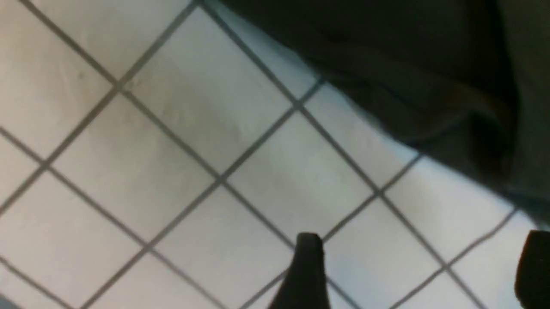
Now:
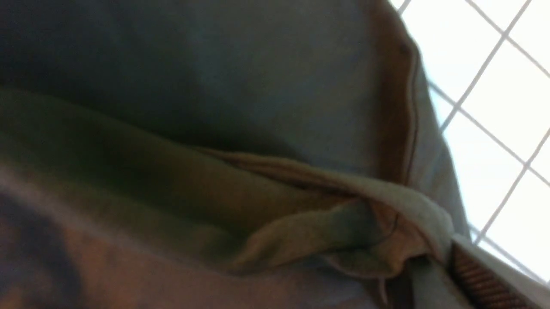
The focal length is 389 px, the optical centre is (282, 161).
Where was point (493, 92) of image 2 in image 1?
out of view
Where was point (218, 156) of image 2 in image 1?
out of view
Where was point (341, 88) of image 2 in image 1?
out of view
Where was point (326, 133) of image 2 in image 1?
out of view
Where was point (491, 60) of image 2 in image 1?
out of view
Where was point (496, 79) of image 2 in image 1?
out of view
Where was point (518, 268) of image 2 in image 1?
out of view
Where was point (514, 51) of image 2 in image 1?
out of view
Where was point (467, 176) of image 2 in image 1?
out of view
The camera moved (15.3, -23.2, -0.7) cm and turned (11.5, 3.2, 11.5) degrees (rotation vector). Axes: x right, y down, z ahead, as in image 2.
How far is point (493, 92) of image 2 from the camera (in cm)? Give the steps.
Match in image 1: out of view, so can't triangulate
Depth ≈ 18.0 cm
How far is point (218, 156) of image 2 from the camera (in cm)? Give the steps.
Match in image 1: out of view, so can't triangulate
Depth ≈ 16.0 cm
